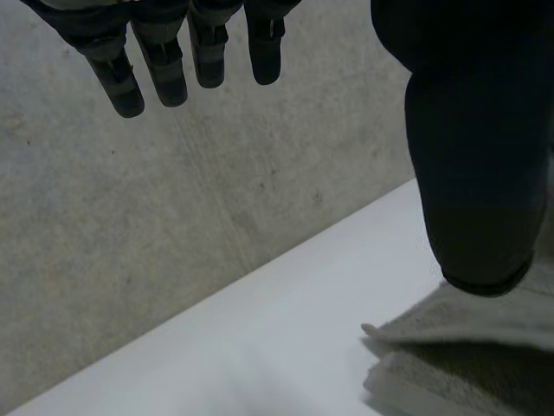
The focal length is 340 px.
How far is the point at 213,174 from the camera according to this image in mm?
671

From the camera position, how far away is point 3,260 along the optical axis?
525mm

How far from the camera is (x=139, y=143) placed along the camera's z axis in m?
0.61

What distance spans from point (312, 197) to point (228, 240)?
21.6 centimetres

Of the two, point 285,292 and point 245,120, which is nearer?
point 285,292

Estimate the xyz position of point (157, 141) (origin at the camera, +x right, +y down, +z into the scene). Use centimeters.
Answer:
(-22.3, -12.8, 62.5)

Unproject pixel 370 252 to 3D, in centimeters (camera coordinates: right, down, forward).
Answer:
(15.1, 6.8, 55.2)

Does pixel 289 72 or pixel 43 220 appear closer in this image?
pixel 43 220

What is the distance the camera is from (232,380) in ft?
1.30

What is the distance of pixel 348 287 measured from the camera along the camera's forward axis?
18.78 inches

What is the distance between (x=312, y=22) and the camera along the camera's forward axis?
0.77 m

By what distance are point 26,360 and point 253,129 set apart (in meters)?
0.56

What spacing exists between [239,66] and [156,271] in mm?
440

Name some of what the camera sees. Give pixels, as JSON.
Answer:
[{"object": "towel", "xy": [467, 347]}]

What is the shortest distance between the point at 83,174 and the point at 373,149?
63.6 cm

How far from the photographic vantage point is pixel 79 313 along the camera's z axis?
568mm

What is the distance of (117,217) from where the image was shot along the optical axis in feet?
1.95
